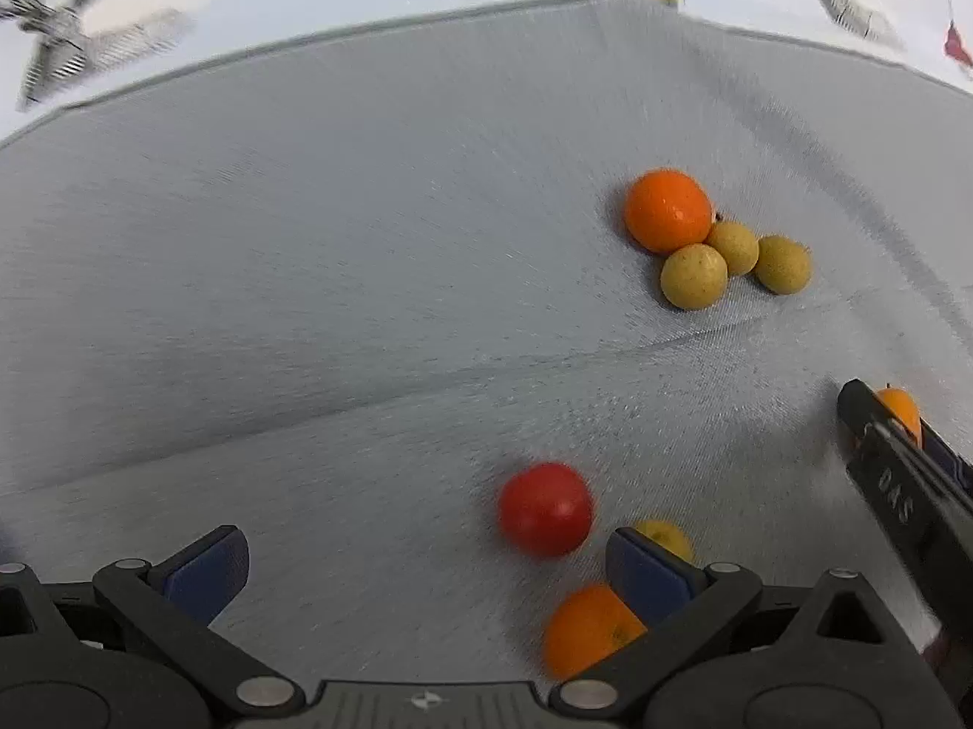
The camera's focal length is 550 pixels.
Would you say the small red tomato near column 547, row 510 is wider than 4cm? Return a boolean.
false
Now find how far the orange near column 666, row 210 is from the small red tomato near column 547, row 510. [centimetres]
Roughly 13cm.
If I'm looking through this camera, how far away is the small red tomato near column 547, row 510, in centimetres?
The small red tomato near column 547, row 510 sits about 16cm away.
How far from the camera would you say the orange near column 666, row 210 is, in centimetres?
It's 19cm away.
